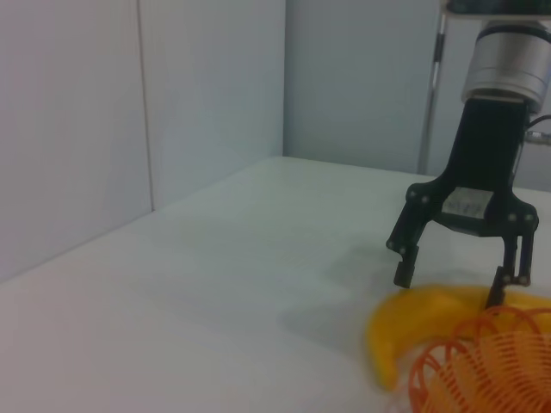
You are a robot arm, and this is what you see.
Operator: Which is farther away in this picture, the banana seen at column 422, row 323 or the surface at column 306, row 233?
A. the banana seen at column 422, row 323
B. the surface at column 306, row 233
Robot: B.
Operator: Which is farther away in this picture, the surface at column 213, row 335 or the surface at column 166, row 155?
A. the surface at column 213, row 335
B. the surface at column 166, row 155
Robot: B.
Operator: Which is farther away in this picture, the surface at column 299, row 390 or the surface at column 459, row 302?
A. the surface at column 299, row 390
B. the surface at column 459, row 302
Robot: B.
